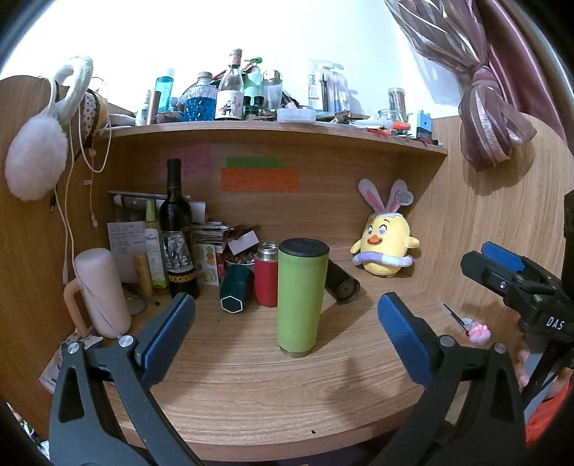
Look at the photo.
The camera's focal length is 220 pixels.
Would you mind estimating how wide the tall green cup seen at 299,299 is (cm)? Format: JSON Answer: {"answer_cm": 6.1}
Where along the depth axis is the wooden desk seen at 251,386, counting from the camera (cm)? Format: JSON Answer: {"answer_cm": 24.5}
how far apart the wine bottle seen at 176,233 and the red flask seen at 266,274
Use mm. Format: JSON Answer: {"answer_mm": 189}
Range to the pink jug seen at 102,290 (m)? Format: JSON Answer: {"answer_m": 0.246}
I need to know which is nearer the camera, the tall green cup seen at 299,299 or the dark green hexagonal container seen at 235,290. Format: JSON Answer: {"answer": "tall green cup"}
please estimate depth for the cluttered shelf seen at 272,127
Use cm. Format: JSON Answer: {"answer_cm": 33.7}
